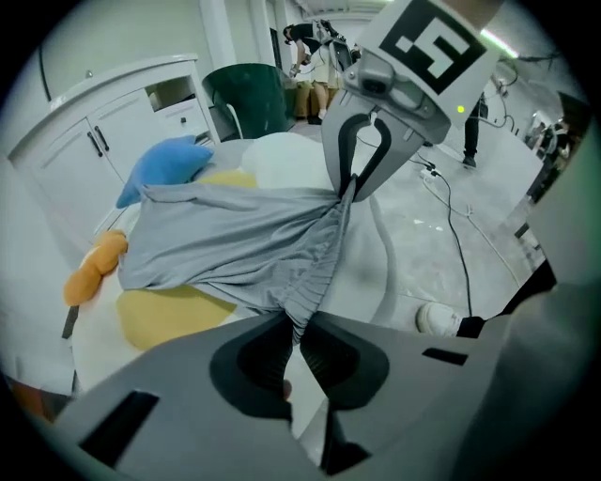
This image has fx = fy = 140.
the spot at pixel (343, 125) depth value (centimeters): 10.8
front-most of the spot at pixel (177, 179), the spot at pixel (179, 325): spot at pixel (179, 325)
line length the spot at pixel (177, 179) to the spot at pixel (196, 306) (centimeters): 38.7
